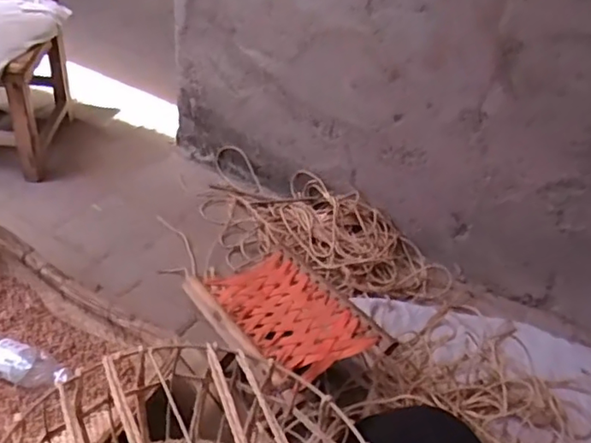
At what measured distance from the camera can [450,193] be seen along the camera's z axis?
1.299 meters

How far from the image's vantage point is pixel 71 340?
1031mm

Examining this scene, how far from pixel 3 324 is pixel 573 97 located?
1115mm

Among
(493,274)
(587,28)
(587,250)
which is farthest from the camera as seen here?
(493,274)

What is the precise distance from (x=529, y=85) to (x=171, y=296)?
79.9 cm

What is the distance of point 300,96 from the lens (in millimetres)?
1345

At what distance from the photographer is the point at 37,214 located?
1.377 meters

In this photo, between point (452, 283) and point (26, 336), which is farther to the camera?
point (452, 283)

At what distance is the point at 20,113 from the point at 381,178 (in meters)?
0.833

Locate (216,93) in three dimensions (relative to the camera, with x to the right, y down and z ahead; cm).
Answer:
(-19.4, -31.5, 143.8)

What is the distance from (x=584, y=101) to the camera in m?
1.058

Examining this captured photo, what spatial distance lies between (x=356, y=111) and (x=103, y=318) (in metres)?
0.680

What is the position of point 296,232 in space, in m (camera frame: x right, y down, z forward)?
(0.002, 0.025, 1.381)

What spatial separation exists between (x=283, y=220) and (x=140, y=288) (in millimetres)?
370

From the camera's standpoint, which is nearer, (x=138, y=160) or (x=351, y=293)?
(x=351, y=293)

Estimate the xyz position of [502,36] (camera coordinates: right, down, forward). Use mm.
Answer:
(371, -332, 1061)

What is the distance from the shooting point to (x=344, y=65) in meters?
1.242

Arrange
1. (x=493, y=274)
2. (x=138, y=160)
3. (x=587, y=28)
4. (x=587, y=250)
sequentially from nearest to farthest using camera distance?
(x=587, y=28), (x=587, y=250), (x=493, y=274), (x=138, y=160)

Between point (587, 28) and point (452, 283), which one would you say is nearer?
point (587, 28)

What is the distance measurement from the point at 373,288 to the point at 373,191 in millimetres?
238

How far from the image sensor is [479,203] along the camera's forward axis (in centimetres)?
127.5

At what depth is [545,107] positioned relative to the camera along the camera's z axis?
1.085m

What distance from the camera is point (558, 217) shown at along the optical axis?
121.1 cm
